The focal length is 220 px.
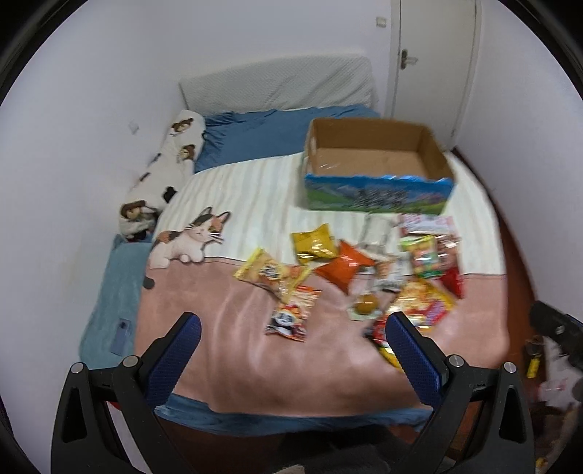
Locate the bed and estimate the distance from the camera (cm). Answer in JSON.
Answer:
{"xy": [233, 349], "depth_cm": 38.1}

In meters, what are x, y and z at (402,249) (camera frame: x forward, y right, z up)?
(0.442, 0.232, -0.008)

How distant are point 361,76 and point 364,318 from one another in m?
1.736

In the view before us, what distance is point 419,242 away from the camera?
42.9cm

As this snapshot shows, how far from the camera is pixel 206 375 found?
0.361m

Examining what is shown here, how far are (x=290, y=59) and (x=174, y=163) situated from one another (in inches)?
43.91

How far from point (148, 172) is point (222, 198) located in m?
0.895

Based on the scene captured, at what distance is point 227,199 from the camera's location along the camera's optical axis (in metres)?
0.567

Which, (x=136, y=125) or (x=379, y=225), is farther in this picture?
(x=136, y=125)

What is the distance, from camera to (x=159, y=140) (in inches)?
47.02

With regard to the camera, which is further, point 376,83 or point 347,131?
point 376,83

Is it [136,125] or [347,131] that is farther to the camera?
[136,125]

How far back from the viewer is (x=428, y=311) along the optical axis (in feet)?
1.163

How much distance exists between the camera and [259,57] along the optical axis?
120.9cm

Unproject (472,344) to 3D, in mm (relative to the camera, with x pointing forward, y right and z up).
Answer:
(321, 372, -205)

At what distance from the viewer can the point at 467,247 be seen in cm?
40.9

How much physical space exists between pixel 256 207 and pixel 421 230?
393mm

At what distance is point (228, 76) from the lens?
129.7 cm
